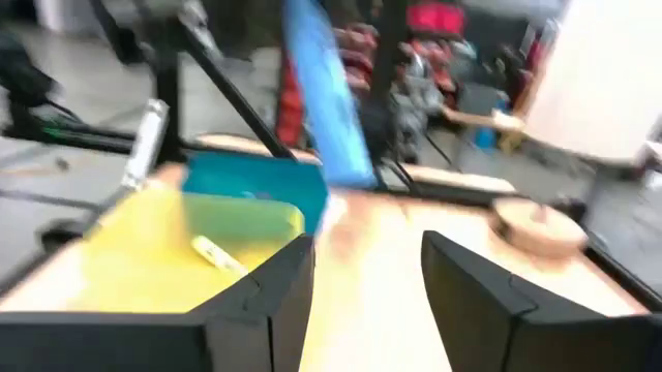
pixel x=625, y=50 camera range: 0.4 meters.
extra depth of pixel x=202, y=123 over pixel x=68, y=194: 1.3 meters.
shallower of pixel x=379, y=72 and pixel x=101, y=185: Pixel x=379, y=72.
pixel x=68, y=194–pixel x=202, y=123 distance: 1.5 meters.
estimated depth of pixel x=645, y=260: 2.3 meters.
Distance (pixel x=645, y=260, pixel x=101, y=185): 3.6 meters.
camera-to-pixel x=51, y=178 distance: 2.0 meters.
